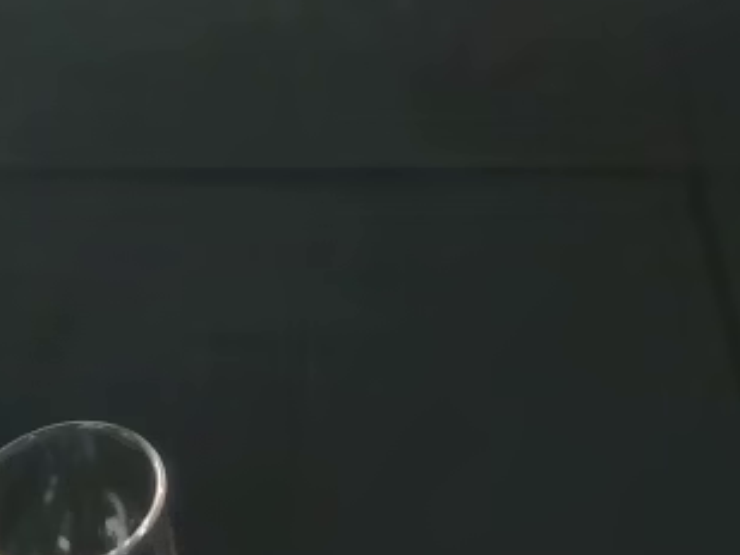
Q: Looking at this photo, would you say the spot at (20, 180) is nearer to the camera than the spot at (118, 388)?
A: no
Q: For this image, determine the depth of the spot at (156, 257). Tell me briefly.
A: The camera is 746 millimeters from the spot at (156, 257).
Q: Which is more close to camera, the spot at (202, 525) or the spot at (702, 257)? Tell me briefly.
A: It's the spot at (202, 525).
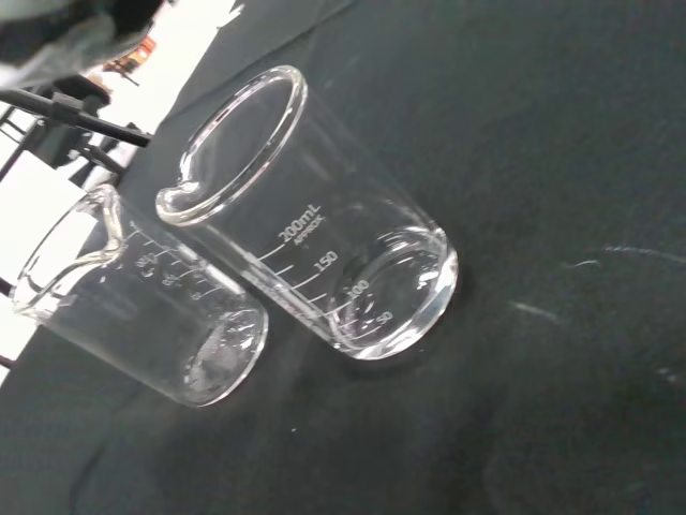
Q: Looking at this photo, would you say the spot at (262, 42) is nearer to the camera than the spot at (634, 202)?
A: no
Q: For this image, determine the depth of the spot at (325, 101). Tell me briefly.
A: The camera is 439 millimeters from the spot at (325, 101).
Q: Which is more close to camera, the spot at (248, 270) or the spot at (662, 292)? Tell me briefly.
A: It's the spot at (662, 292).
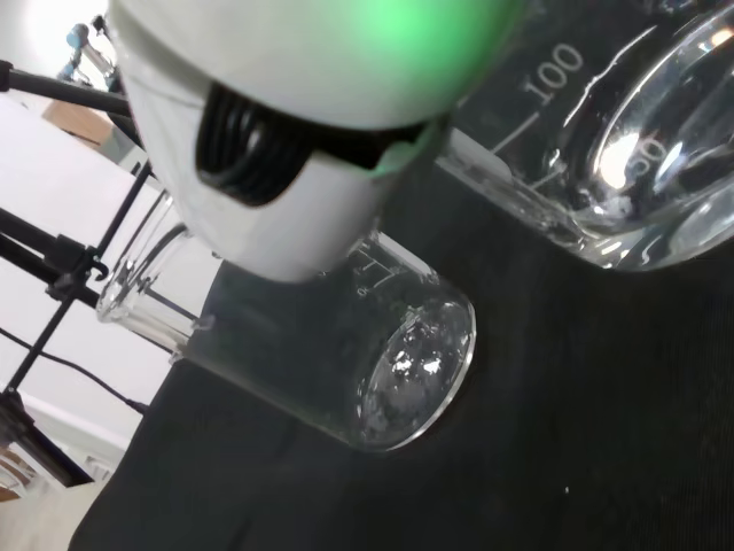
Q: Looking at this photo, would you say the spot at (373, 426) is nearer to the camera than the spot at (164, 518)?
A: yes
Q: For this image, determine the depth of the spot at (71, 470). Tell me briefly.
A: The camera is 606 millimeters from the spot at (71, 470).
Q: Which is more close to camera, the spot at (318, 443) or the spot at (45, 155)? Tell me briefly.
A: It's the spot at (318, 443).
